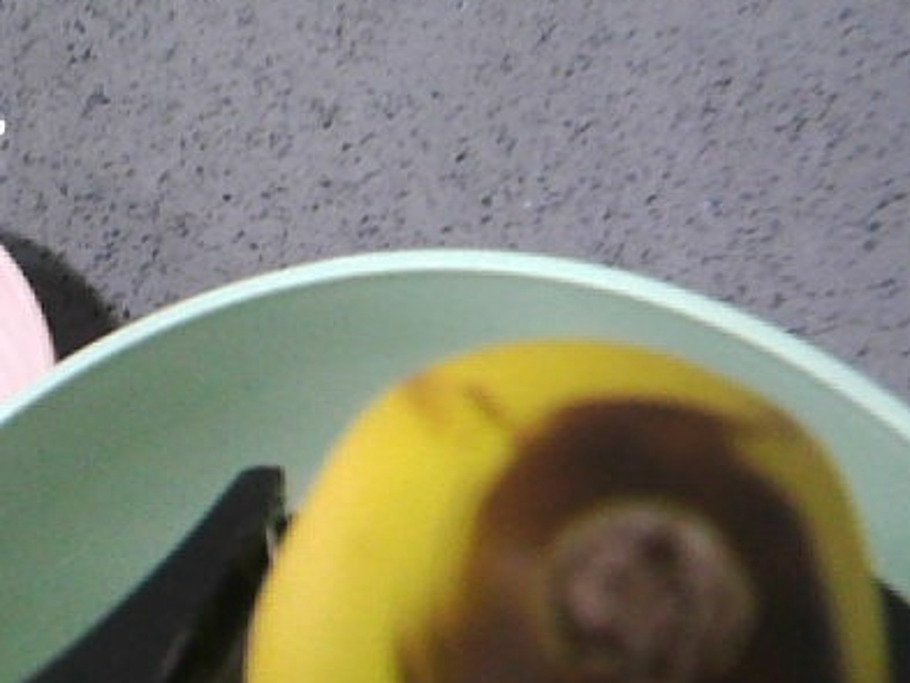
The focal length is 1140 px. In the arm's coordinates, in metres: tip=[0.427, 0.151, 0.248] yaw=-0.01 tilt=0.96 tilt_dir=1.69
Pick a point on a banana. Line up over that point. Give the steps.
Banana: pixel (570, 584)
Spot straight below the gripper: (504, 547)
Offset right in the image ~ 0.012 m
Offset up in the image ~ -0.018 m
Image right, in the arm's axes = (cos(yaw), sin(yaw)) = (cos(-0.01), sin(-0.01)) = (1.000, -0.010)
Image up, in the arm's axes = (-sin(yaw), cos(yaw)) = (0.010, 1.000)
Move = offset right * image right + offset up * image up = 0.012 * (1.000, -0.010) + (-0.018) * (0.010, 1.000) = (0.012, -0.018) m
Target = tip + move = (0.427, 0.151) + (0.012, -0.018) = (0.439, 0.133) m
Distance to move = sqrt(0.012**2 + (-0.018)**2) = 0.022 m
Lined up to begin with (within 0.02 m)? 0.022 >= 0.02, so no
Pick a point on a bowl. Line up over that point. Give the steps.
Bowl: pixel (31, 526)
Spot straight below the gripper: (504, 547)
Offset right in the image ~ -0.087 m
Offset up in the image ~ 0.027 m
Image right, in the arm's axes = (cos(yaw), sin(yaw)) = (cos(-0.01), sin(-0.01)) = (1.000, -0.010)
Image up, in the arm's axes = (-sin(yaw), cos(yaw)) = (0.010, 1.000)
Move = offset right * image right + offset up * image up = -0.087 * (1.000, -0.010) + 0.027 * (0.010, 1.000) = (-0.087, 0.028) m
Target = tip + move = (0.427, 0.151) + (-0.087, 0.028) = (0.340, 0.179) m
Distance to move = sqrt((-0.087)**2 + 0.028**2) = 0.091 m
Lined up to begin with (within 0.02 m)? 0.091 >= 0.02, so no
